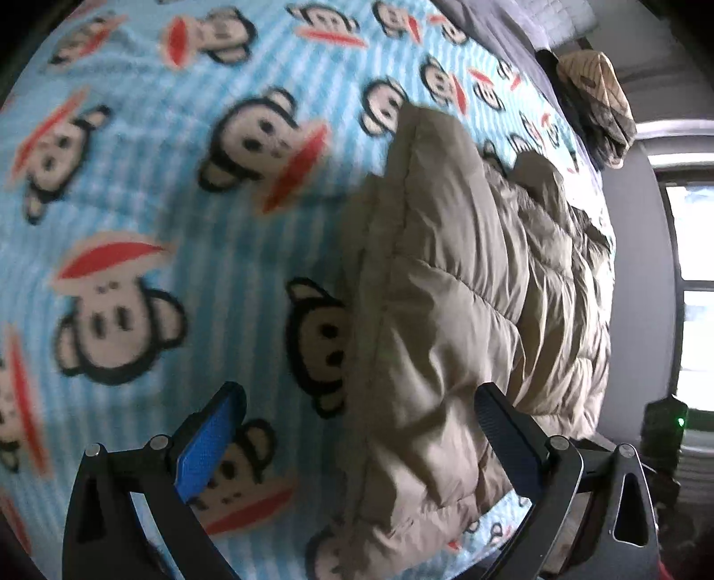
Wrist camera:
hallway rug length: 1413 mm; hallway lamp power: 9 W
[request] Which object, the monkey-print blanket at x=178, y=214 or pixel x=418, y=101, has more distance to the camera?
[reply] Pixel x=418, y=101.
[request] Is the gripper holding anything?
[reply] No, its jaws are open and nothing is held between them.
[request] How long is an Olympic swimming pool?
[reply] An Olympic swimming pool is 50 metres long.
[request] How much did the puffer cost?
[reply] Can't tell from the photo
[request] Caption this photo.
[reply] Open gripper above a puffer on monkey-print fabric
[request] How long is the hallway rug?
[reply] 1413 mm
